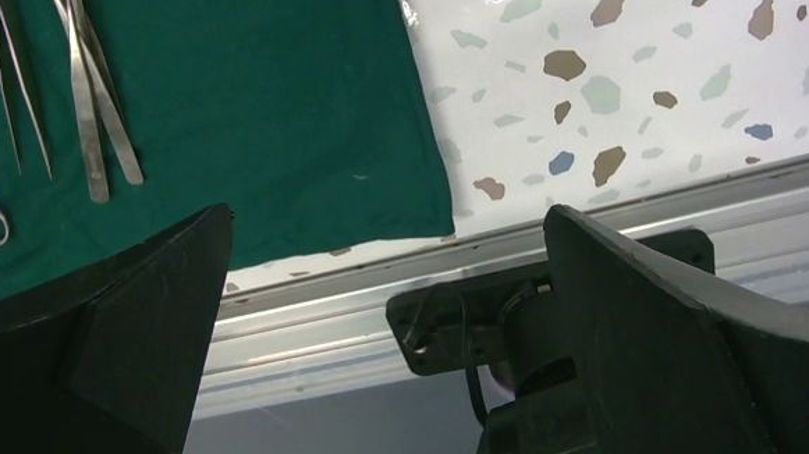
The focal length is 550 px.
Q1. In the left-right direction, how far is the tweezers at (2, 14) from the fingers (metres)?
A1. Around 0.187m to the left.

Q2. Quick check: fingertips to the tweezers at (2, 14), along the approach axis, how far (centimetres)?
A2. Roughly 13.5cm.

